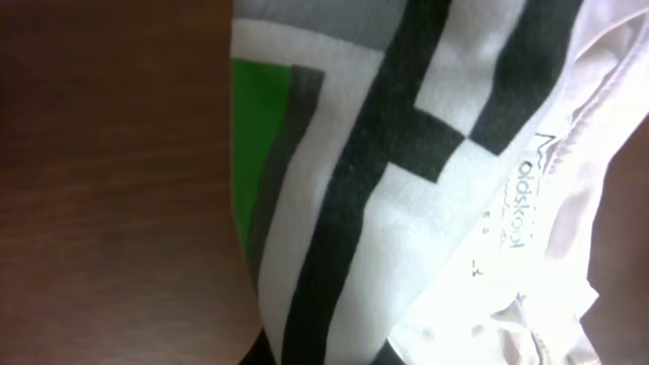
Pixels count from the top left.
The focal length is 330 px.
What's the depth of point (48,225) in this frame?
~5.7 inches
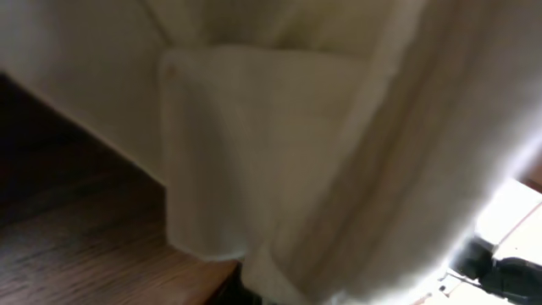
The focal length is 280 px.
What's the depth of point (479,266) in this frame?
~18.7 inches
